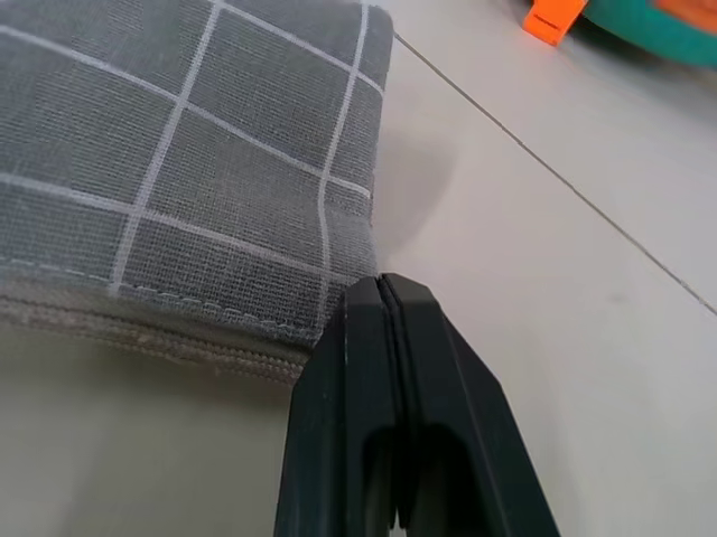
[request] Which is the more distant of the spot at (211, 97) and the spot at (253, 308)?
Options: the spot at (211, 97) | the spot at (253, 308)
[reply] the spot at (211, 97)
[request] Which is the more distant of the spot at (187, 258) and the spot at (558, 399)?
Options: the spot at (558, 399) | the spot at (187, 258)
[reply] the spot at (558, 399)
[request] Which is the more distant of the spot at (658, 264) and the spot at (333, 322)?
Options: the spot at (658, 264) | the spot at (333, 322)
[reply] the spot at (658, 264)
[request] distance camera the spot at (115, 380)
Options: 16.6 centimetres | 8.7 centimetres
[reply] 8.7 centimetres
